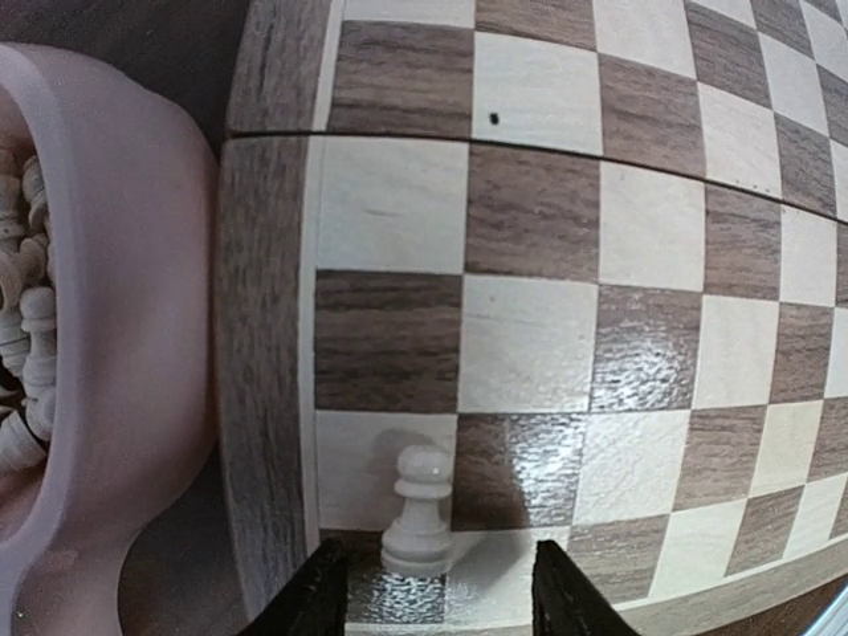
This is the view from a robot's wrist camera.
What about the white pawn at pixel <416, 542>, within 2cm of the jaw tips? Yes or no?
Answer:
yes
